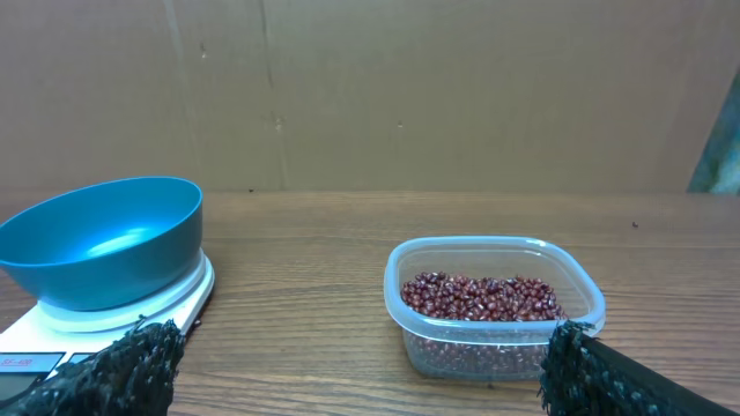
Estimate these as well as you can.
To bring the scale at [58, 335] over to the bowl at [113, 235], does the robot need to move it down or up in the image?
Up.

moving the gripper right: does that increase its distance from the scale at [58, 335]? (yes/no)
Yes.

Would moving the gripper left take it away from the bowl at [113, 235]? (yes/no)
No.

